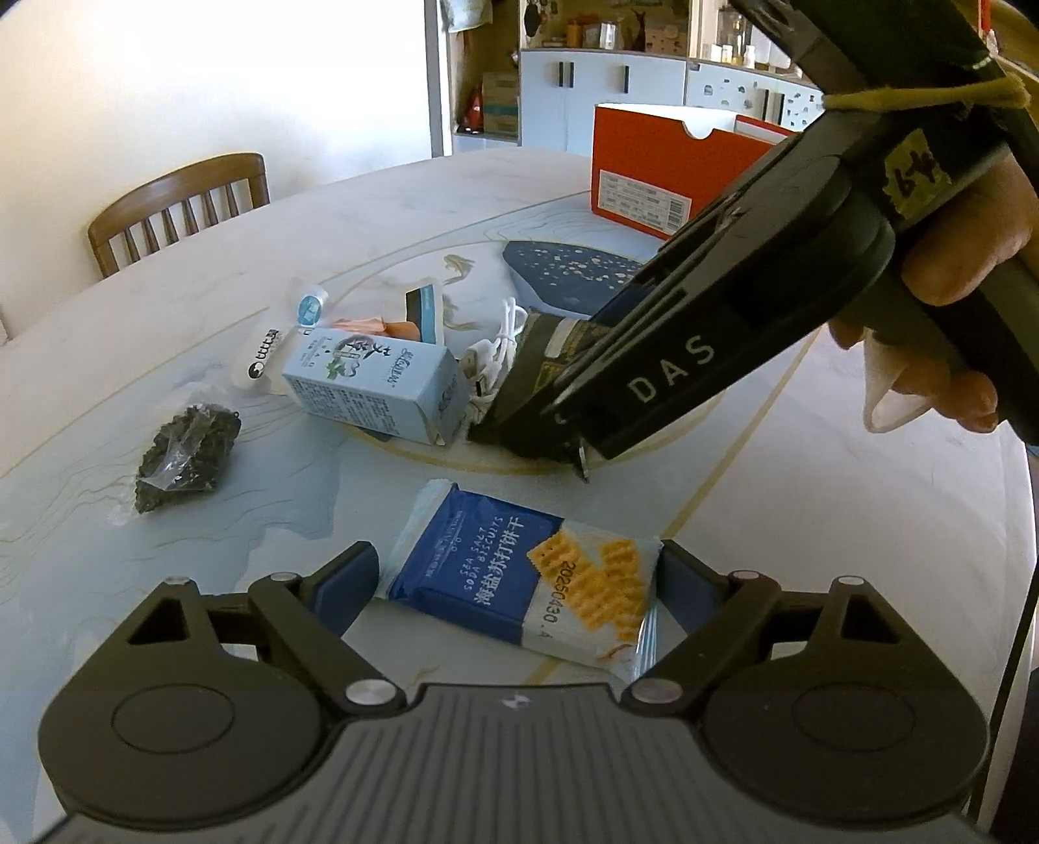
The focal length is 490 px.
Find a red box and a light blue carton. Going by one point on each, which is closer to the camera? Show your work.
Red box: pixel (662, 162), depth: about 34.6 cm
Light blue carton: pixel (388, 385), depth: about 17.5 cm
Comparison: 17.5 < 34.6
Closer to the camera: light blue carton
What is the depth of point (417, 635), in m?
0.14
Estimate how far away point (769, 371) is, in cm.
23.9
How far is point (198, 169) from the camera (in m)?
0.80
